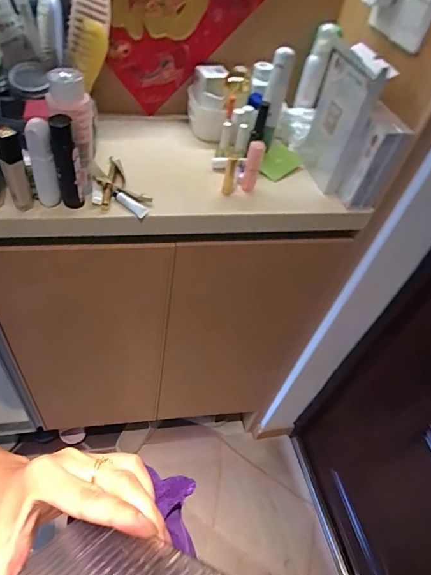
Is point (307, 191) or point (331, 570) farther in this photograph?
point (331, 570)

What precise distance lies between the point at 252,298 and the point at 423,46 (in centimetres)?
53.5

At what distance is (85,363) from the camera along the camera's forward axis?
113.6 centimetres

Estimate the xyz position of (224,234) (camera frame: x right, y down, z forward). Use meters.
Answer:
(0.010, -0.089, 0.778)

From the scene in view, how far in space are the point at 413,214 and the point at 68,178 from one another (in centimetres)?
64.9

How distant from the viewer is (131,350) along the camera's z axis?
1158 millimetres

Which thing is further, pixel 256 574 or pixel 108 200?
pixel 256 574

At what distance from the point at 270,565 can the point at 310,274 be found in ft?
3.305

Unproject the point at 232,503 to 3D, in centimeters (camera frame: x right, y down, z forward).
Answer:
(6.7, 84.5, 131.8)

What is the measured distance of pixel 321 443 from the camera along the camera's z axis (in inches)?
52.14

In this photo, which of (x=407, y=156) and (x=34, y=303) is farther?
(x=34, y=303)

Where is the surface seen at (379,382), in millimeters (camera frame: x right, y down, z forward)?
(514, 322, 1223)

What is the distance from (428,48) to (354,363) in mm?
789

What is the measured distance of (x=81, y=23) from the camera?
78.8 cm

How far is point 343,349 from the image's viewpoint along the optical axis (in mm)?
1124

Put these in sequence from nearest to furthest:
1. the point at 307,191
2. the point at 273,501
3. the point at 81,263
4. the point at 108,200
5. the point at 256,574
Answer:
the point at 108,200 < the point at 307,191 < the point at 81,263 < the point at 256,574 < the point at 273,501

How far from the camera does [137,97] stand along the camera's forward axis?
0.962 meters

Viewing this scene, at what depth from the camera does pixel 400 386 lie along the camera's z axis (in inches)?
47.04

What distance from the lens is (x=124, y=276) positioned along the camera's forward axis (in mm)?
1000

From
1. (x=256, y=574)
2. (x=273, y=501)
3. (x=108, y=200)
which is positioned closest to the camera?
(x=108, y=200)

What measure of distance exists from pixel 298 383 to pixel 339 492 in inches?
16.65

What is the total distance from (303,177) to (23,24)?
0.596 meters

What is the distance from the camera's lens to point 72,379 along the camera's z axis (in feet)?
3.751
